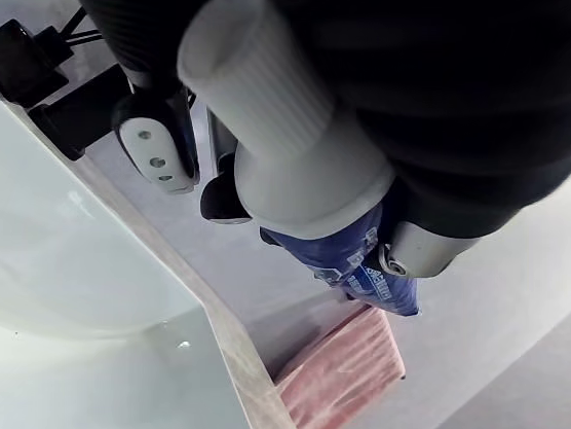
> Less than 6 in between the lens and the point at <333, 163>? Answer in JSON.
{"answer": true}
> Less than 60 in between the lens and the point at <408, 404>? Answer in JSON.
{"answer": true}
> Less than 6 in between the lens and the point at <287, 164>? Answer in JSON.
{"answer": true}
> Less than 6.7 in between the lens and the point at <413, 261>? Answer in JSON.
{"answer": true}
> Less than 6.1 in between the lens and the point at <6, 114>? Answer in JSON.
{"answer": false}
> Less than 5 in between the lens and the point at <436, 249>? Answer in JSON.
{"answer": true}
> Depth to the point at <334, 276>, please. In inches, please. Answer in JSON.
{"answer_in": 4.2}
